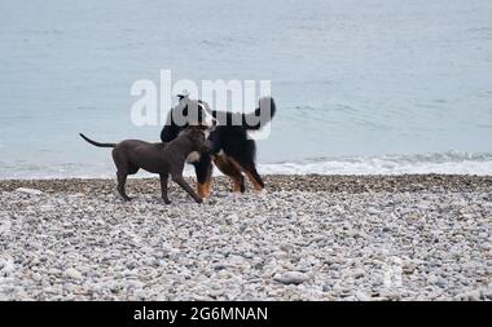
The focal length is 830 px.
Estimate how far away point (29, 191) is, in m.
10.328
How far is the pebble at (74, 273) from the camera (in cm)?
615.6
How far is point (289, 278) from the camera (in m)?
5.918
